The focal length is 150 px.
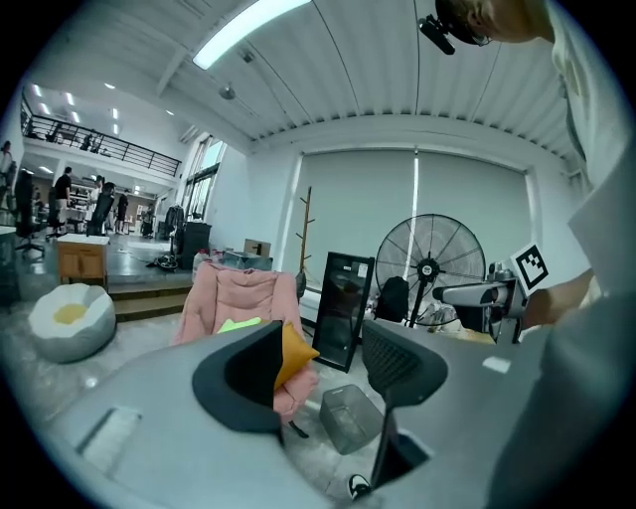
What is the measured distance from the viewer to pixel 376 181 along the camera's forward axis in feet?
5.877

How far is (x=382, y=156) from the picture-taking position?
1765 millimetres

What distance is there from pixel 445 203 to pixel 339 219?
4.479ft

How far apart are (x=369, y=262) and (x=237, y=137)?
3012mm

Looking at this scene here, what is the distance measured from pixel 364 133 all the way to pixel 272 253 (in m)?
2.091

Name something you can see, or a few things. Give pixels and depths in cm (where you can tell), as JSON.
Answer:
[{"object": "bin", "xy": [350, 418]}, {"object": "orange pillow", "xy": [295, 356], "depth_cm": 47.4}]

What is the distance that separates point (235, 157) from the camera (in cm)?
275.2

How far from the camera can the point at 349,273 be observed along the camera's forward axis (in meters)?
1.156

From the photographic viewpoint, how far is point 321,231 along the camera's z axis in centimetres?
205.3

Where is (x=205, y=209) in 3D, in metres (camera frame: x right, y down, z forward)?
(-3.051, -1.097, 3.348)

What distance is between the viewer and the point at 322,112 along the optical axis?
1.645m

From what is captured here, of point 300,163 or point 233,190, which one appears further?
point 233,190

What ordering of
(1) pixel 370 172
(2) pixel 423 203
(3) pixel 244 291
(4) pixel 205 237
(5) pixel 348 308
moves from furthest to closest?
(4) pixel 205 237
(1) pixel 370 172
(2) pixel 423 203
(5) pixel 348 308
(3) pixel 244 291

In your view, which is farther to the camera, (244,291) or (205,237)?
(205,237)

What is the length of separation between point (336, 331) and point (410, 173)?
2.010m

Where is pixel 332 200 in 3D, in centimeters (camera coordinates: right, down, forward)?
(17.5, -69.7, 201.6)

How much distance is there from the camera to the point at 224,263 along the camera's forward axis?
5.952 feet

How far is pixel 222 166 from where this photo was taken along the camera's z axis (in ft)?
9.670
